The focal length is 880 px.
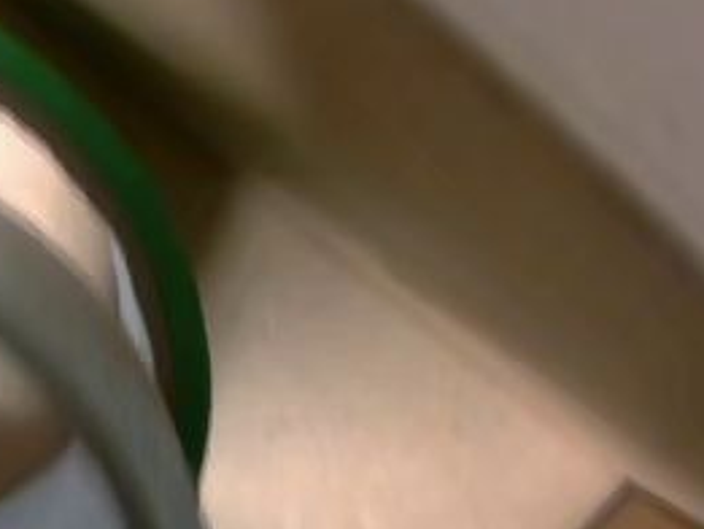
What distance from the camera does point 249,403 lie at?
0.152 metres

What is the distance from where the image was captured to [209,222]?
0.145 metres

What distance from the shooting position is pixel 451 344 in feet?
0.532

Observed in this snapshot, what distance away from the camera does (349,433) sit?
160 millimetres

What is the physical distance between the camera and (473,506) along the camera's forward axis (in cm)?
17.0

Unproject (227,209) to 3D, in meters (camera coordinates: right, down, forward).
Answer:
(-0.021, -0.009, 0.145)

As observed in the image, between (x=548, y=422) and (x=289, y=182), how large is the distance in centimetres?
6.8

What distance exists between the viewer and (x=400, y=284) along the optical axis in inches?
6.19

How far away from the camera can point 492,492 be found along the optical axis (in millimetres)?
171

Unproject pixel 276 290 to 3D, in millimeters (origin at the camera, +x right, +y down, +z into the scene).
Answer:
(-13, 4, 151)

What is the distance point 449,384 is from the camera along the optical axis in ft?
0.538

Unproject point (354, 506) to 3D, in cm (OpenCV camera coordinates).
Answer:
(0.0, 4.5, 16.2)

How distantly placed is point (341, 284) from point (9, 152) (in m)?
0.060

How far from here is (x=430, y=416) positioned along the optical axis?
6.46 inches
